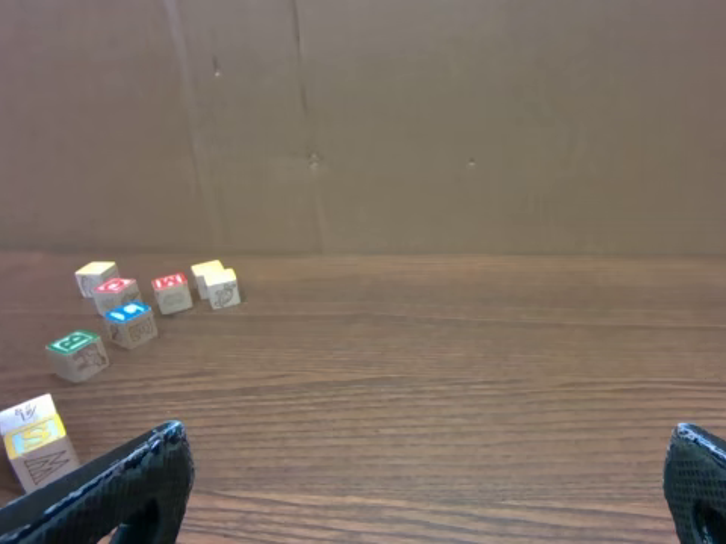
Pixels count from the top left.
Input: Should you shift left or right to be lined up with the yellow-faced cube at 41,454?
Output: left
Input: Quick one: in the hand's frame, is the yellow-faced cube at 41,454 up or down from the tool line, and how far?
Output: down: 16.0 centimeters
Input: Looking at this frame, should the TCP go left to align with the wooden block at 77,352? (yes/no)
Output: yes
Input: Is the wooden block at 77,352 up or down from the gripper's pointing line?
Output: down
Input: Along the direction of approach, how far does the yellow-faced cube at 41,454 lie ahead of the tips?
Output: 15.5 centimeters
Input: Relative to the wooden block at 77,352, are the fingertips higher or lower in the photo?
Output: lower
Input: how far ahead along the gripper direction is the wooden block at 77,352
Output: 26.2 centimeters
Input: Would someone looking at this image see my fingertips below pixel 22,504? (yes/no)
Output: no
